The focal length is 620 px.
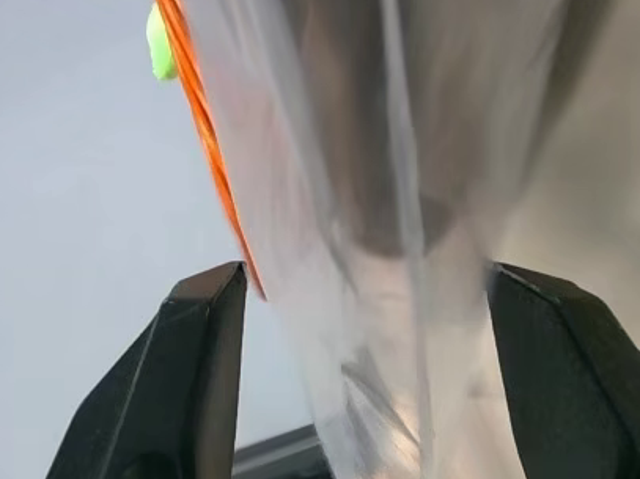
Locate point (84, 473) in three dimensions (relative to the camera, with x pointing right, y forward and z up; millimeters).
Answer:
(-23, 60, -23)

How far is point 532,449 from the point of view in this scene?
86 millimetres

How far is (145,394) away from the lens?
66 millimetres

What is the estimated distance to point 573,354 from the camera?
0.073 m

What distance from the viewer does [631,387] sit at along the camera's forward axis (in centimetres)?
6.7

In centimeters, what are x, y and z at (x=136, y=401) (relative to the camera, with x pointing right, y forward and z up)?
(-2.0, 6.5, -1.7)

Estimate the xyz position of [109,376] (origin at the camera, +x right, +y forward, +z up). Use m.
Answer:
(-0.024, 0.071, -0.016)

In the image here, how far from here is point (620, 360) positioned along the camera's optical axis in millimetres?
71

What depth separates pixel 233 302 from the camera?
0.087 m

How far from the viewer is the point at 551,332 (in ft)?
0.257

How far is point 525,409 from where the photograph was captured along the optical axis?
0.285 feet

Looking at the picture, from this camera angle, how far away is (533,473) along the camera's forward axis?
0.278 feet
